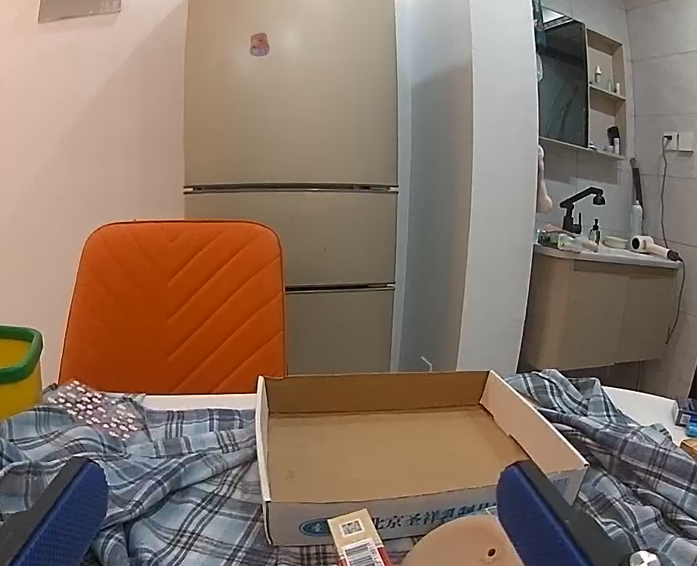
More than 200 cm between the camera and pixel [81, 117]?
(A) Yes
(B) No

(B)

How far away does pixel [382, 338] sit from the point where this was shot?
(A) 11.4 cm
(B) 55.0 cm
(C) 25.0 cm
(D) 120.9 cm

(D)

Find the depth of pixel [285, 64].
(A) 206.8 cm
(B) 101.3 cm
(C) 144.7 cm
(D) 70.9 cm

(B)

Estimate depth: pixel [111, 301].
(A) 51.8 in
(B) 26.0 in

(B)

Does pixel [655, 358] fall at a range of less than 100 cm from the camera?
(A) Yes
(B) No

(B)

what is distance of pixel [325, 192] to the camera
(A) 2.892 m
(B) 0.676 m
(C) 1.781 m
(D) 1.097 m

(D)

